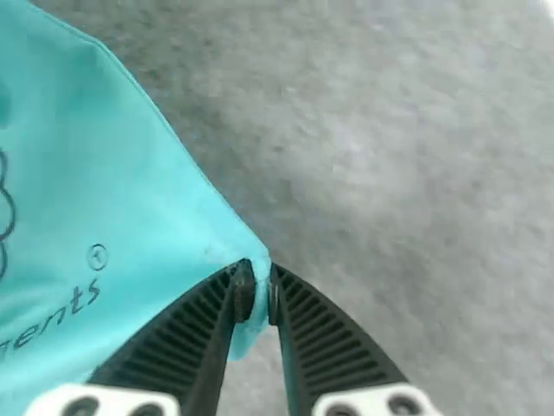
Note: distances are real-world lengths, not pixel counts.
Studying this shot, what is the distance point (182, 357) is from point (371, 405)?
0.138 feet

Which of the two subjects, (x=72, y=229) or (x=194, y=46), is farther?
(x=194, y=46)

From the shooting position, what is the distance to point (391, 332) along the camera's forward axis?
0.24m

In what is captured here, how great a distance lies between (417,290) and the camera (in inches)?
9.64

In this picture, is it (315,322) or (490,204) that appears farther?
(490,204)

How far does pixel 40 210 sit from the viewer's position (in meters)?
0.17

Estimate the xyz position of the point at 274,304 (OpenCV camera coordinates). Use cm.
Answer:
(-0.1, 2.9, 12.0)

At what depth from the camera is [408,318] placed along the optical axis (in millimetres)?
245

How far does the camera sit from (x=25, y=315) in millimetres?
176

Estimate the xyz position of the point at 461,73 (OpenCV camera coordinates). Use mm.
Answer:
(114, -83, 242)

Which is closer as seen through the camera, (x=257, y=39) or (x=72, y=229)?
(x=72, y=229)

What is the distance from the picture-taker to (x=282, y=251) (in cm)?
22.7

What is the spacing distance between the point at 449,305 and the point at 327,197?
0.353ft

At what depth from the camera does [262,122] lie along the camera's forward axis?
221mm

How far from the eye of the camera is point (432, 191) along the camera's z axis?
0.796 feet

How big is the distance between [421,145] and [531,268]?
11.5 cm

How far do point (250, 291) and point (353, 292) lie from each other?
0.425 feet

